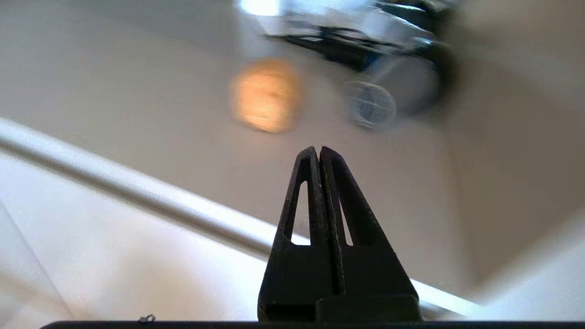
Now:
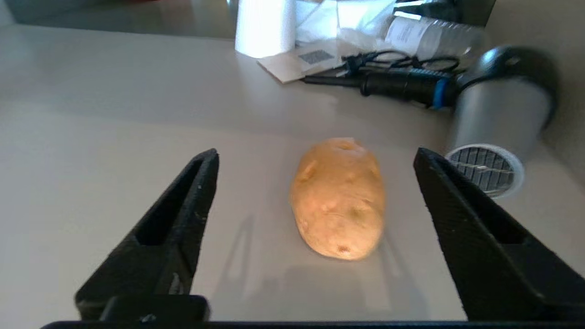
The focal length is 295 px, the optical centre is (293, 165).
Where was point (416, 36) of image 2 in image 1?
[381, 27]
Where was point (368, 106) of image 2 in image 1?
[326, 67]
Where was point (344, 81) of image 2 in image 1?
[316, 46]
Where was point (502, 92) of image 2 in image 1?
[407, 63]
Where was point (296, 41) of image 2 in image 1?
[290, 11]
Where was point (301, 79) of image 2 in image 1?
[285, 37]
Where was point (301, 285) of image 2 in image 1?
[232, 138]
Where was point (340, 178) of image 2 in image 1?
[270, 74]
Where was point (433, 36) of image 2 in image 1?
[394, 30]
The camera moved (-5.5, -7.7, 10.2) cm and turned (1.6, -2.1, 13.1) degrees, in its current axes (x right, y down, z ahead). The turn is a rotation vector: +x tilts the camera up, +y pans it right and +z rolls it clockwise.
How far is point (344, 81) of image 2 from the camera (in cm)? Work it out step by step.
In image 1: (316, 46)
Lens distortion: small
Without the rotation = (316, 46) rotated by (-1.6, 2.1, -13.1) degrees = (300, 52)
Shift in x = 300 - 344 = -44 px
Pixels from centre = 300 - 293 = 7 px
Depth = (focal length × move right - pixels from centre × move ahead) / shift = (295 × (-5.5) - 7 × 10.2) / (-44) = (-1622.5 - 71.4) / (-44) = -1693.9 / (-44) = 38.5 cm
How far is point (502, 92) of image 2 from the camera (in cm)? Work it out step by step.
In image 1: (407, 63)
Lens distortion: small
Without the rotation = (407, 63) rotated by (-1.6, 2.1, -13.1) degrees = (393, 46)
Shift in x = 393 - 502 = -109 px
Pixels from centre = 393 - 293 = 100 px
Depth = (focal length × move right - pixels from centre × move ahead) / shift = (295 × (-5.5) - 100 × 10.2) / (-109) = (-1622.5 - 1020) / (-109) = -2642.5 / (-109) = 24.2 cm
